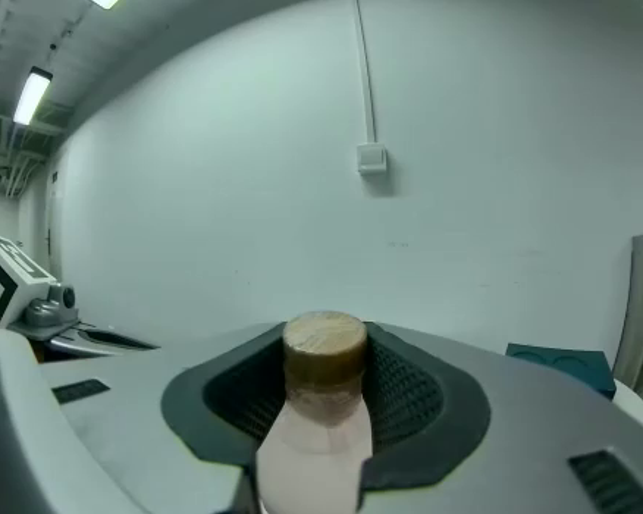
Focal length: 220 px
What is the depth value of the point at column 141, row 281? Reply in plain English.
The estimated depth of the point at column 141, row 281 from the camera is 106.8 cm.

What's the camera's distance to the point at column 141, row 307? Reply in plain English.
The point at column 141, row 307 lies at roughly 110.0 cm from the camera.

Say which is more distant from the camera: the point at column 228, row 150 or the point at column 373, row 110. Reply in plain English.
Of the two, the point at column 228, row 150 and the point at column 373, row 110, the farther is the point at column 228, row 150.

